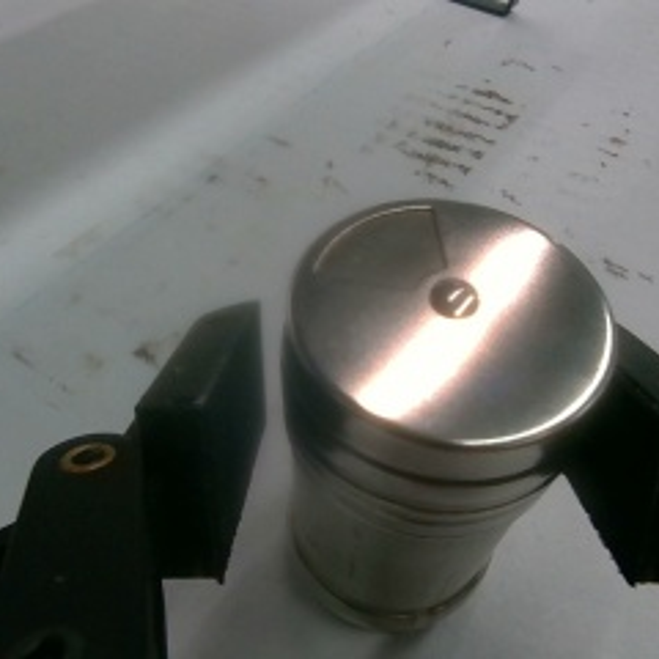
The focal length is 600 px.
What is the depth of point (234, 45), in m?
0.264
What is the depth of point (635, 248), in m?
0.196
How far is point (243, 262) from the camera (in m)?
0.181
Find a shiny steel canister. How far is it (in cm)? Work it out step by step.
Pixel: (451, 339)
Edges: (287, 339), (547, 481)
Span in pixels = √((547 - 287)² + (481 - 339)²) = 296 px
True span ≈ 3.6 cm
Depth = focal length · true span / span in pixels = 600 · 3.6 / 296 = 7.3 cm
